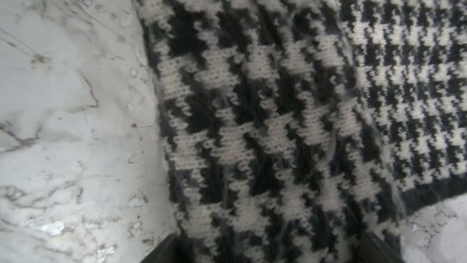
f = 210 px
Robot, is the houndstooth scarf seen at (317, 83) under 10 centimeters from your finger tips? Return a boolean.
True
